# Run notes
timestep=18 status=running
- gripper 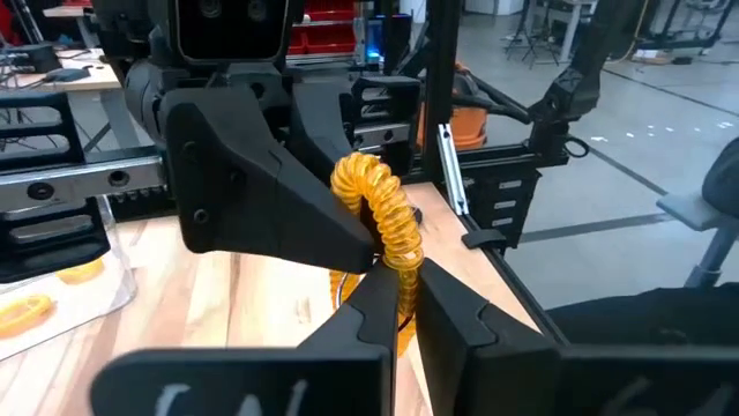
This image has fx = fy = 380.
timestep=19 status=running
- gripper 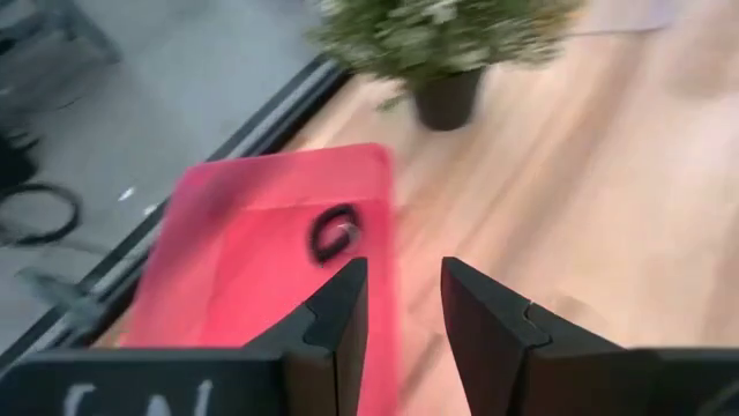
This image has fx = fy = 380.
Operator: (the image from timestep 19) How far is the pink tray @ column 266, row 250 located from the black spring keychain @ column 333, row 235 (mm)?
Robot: approx. 65 mm
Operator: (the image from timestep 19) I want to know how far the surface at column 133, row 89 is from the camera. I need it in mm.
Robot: approx. 1993 mm
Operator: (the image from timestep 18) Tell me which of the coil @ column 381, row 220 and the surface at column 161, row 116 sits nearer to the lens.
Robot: the coil @ column 381, row 220
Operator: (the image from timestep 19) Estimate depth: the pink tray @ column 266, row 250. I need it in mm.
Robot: approx. 346 mm
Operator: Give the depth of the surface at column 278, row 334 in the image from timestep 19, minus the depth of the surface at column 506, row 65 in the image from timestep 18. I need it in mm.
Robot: -4092 mm
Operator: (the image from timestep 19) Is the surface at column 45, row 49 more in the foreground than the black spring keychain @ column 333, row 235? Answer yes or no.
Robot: no
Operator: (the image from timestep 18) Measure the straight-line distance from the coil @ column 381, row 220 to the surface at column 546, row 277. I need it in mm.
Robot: approx. 1757 mm
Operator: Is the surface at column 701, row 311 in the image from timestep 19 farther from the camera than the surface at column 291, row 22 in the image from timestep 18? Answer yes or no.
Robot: yes
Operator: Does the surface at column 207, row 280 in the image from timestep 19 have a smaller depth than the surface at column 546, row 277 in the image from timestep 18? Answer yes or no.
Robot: yes
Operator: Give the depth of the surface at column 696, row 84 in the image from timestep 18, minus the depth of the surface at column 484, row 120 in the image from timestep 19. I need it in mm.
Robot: 3654 mm
